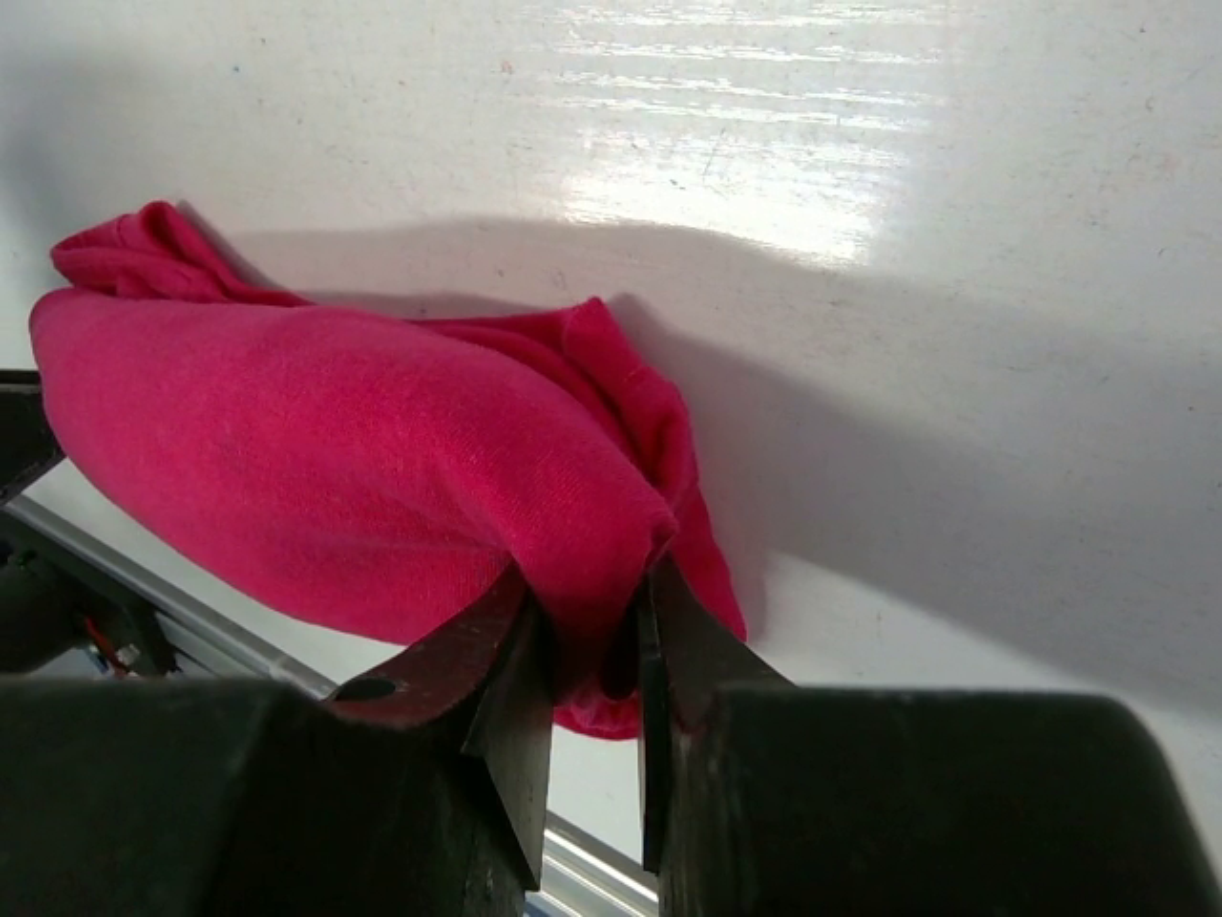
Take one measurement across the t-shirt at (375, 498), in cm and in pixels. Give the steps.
Real span ≈ 7.5 cm
Edge pixels: (324, 625), (449, 319)
Span in the image = √((449 − 324)² + (625 − 319)²) = 331 px
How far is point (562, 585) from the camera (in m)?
0.12
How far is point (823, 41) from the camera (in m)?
0.11
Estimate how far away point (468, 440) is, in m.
0.12
